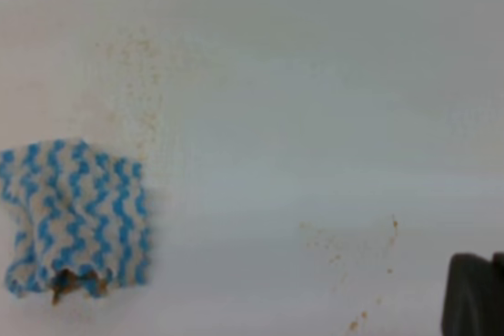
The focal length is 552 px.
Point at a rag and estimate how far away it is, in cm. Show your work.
Pixel: (73, 216)
Endpoints: (17, 227), (148, 208)
Size in pixels = √((148 - 17)² + (227 - 208)²) = 132 px
True size ≈ 7.1 cm
Depth = focal length × true size / size in pixels = 552 × 7.1 / 132 = 29.7 cm
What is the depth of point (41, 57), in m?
0.446
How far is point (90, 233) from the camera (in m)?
0.284
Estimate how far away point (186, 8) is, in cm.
50.6
